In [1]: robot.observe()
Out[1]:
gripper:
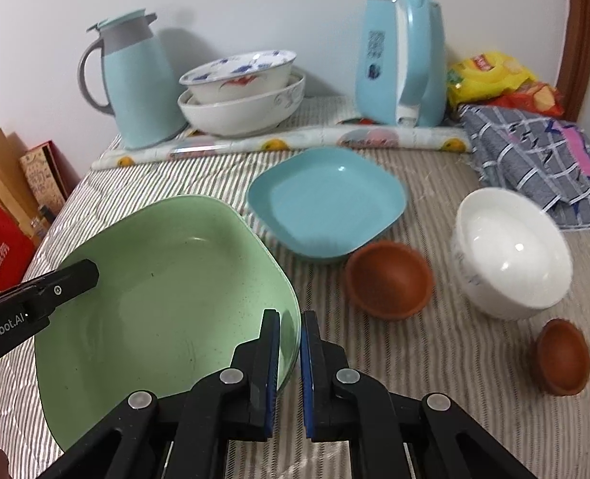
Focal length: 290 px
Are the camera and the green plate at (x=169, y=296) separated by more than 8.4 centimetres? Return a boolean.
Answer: True
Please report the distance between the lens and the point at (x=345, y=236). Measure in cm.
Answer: 27.6 centimetres
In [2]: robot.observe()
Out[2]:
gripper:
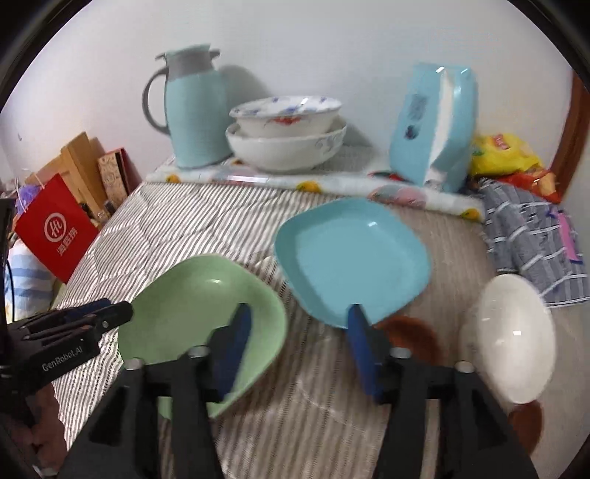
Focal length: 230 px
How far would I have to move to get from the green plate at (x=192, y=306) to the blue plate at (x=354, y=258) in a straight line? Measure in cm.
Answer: 17.3 centimetres
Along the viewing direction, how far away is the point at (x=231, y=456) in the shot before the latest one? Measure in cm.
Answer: 16.4 centimetres
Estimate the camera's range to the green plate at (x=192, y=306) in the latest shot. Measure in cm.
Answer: 20.1 centimetres
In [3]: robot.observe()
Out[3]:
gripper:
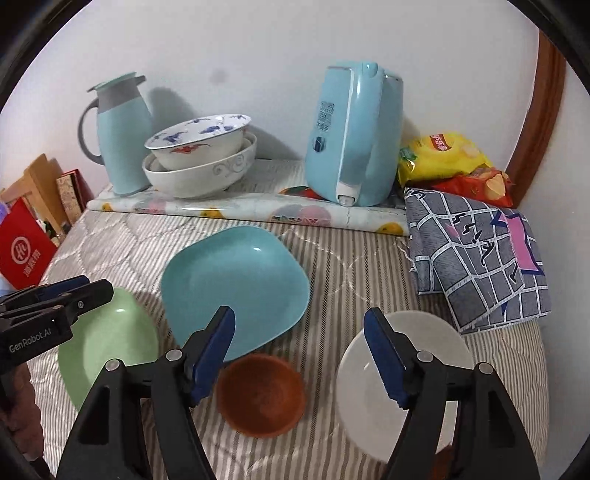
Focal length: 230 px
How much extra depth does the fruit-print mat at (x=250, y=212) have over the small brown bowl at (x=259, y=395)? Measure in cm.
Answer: 13.0 centimetres
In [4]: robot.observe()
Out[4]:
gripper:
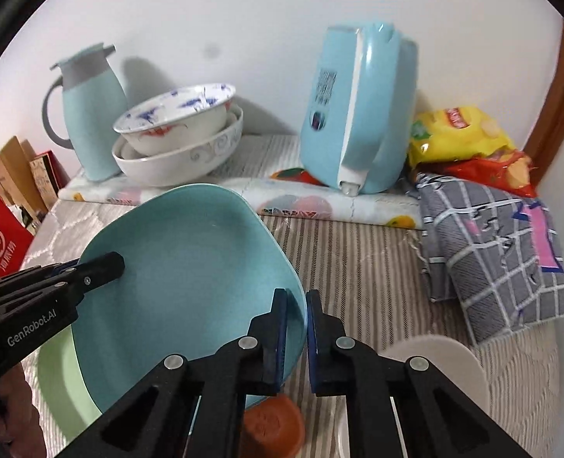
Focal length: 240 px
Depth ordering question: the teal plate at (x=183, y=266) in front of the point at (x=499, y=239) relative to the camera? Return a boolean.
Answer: True
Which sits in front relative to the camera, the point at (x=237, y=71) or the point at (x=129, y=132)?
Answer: The point at (x=129, y=132)
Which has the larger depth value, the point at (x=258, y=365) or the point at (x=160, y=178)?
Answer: The point at (x=160, y=178)
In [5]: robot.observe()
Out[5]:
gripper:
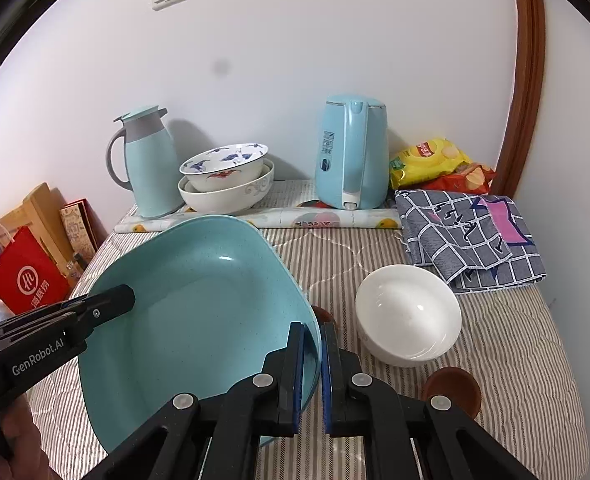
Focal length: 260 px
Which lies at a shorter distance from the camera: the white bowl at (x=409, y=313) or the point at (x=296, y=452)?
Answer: The point at (x=296, y=452)
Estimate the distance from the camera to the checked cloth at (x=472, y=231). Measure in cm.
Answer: 35.0 centimetres
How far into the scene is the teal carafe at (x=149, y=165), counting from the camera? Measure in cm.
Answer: 44.9 centimetres
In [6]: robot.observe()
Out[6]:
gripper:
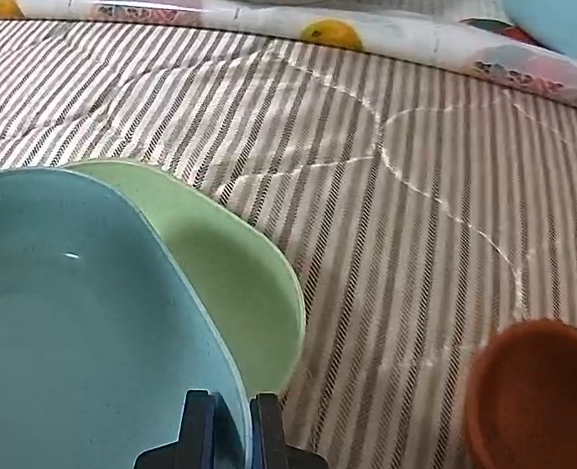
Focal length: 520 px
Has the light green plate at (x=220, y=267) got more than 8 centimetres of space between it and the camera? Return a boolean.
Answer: True
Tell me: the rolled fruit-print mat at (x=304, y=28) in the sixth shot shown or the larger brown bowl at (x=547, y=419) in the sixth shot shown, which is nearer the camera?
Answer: The larger brown bowl
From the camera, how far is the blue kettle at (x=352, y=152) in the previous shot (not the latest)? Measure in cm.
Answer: 34.7 centimetres
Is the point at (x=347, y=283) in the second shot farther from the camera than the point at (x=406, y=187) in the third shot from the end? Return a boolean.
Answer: False
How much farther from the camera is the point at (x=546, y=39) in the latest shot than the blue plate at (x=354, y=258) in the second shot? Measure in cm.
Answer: 8.4 centimetres
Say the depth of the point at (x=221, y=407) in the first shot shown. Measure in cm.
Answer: 6.4 centimetres
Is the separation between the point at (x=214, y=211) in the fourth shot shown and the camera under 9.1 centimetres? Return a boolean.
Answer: False
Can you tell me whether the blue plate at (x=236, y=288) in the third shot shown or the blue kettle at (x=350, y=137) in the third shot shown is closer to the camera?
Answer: The blue kettle
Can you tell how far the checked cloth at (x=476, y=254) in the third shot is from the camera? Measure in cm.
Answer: 22.6 centimetres
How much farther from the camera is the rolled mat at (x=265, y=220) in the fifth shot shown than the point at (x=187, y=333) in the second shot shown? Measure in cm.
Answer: 25.3 centimetres
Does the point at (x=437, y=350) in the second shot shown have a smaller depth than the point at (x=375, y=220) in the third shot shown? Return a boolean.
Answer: True
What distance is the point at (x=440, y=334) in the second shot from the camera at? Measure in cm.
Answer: 17.8 centimetres
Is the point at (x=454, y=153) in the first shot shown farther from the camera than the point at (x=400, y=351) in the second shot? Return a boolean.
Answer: True
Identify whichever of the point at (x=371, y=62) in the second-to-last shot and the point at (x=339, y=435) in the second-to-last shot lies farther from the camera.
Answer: The point at (x=371, y=62) in the second-to-last shot
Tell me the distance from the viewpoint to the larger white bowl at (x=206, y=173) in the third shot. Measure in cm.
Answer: 26.8 centimetres
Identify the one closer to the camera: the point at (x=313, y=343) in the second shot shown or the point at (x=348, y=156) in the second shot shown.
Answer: The point at (x=313, y=343) in the second shot shown
